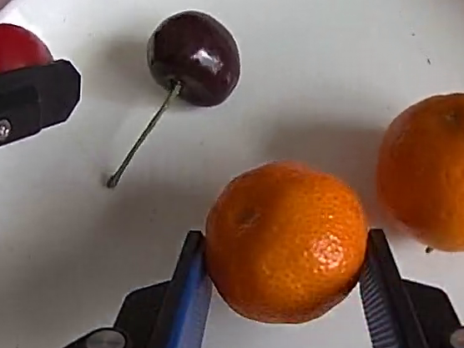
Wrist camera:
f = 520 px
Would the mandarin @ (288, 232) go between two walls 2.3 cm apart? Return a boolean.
False
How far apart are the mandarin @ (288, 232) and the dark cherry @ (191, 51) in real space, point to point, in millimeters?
Around 72 mm
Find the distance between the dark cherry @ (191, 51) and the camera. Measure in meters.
Around 0.152 m
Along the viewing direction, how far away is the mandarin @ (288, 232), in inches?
Around 4.0 in
